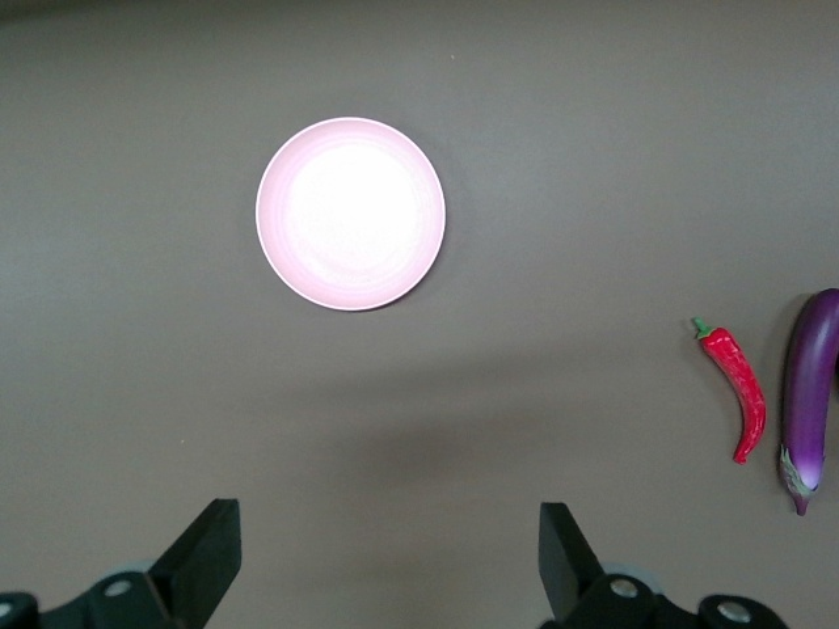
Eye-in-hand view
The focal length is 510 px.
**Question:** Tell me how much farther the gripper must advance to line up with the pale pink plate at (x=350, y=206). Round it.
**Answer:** 39 cm

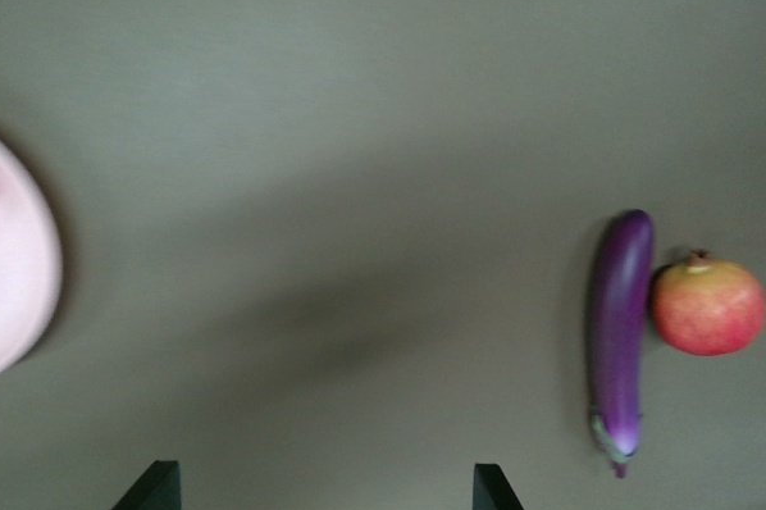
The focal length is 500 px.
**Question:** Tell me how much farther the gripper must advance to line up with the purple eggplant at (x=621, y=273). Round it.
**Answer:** 22 cm

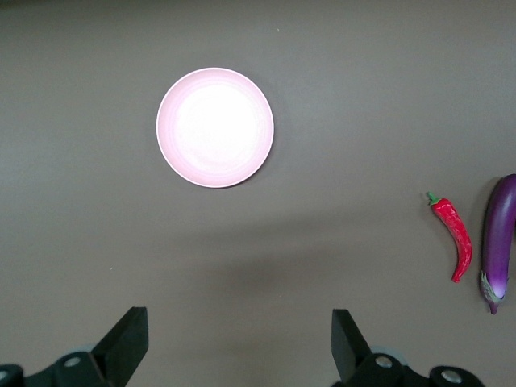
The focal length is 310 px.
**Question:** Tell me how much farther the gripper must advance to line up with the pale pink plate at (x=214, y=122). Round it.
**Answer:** 39 cm

